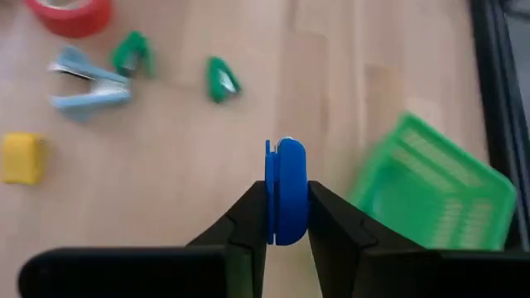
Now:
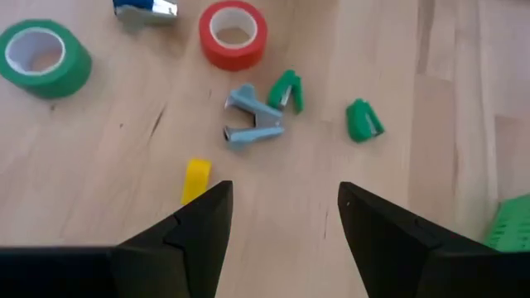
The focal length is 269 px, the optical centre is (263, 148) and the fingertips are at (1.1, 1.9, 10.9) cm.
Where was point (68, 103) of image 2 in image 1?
out of view
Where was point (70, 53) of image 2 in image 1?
out of view
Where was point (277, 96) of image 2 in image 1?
[119, 59]
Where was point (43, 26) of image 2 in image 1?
out of view
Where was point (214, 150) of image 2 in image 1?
[50, 122]
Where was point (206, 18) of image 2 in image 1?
out of view
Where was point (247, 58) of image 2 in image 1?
[84, 21]
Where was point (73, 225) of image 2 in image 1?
out of view
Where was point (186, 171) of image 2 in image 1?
[4, 148]
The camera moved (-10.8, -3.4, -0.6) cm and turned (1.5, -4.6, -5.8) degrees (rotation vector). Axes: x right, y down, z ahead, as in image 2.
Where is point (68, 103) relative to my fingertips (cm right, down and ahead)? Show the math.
Same point in image 1: out of view, so can't triangulate
Depth by eye ≈ 23.0 cm
Right of the camera ≈ -16.9 cm
Down from the camera ≈ -3.9 cm
Offset = (right, down, depth) - fingertips = (-16.9, -3.9, 23.0) - (1.1, 1.9, 10.9) = (-18.0, -5.8, 12.1) cm
If I closed now, would that point be between the fingertips? no
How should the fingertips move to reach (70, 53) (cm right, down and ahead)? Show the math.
Same point in image 1: out of view, so can't triangulate
Depth by eye ≈ 21.7 cm
Right of the camera ≈ -15.8 cm
Down from the camera ≈ -7.8 cm
Offset = (right, down, depth) - fingertips = (-15.8, -7.8, 21.7) - (1.1, 1.9, 10.9) = (-16.9, -9.7, 10.8) cm
If I closed now, would that point be between the fingertips? no
